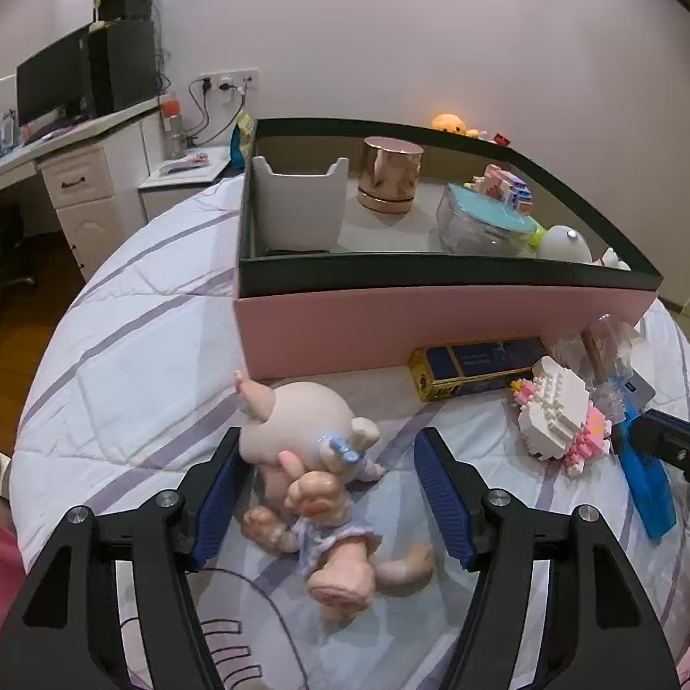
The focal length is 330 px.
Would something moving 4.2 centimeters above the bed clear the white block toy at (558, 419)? yes
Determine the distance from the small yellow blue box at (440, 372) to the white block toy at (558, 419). 5.6 centimeters
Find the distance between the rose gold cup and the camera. 21.3 centimeters
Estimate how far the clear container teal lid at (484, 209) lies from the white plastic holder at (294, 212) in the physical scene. 12.2 centimeters
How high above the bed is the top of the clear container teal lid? 4.1 centimeters
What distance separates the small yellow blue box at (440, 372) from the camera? 13.1 centimeters
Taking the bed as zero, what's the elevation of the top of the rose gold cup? 5.5 centimeters
